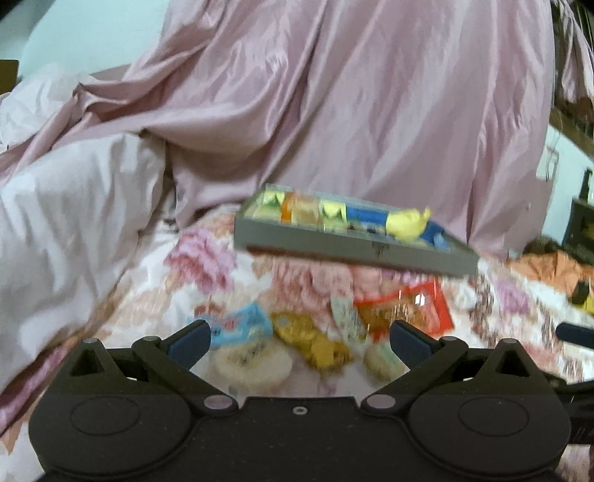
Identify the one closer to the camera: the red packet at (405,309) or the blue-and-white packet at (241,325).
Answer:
The blue-and-white packet.
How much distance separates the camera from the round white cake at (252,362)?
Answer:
23.3 cm.
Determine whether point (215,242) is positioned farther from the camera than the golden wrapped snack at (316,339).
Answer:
Yes.
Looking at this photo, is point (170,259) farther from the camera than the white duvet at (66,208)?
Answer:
Yes.
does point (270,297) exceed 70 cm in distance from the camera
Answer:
No.
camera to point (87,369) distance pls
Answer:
6.5 cm.
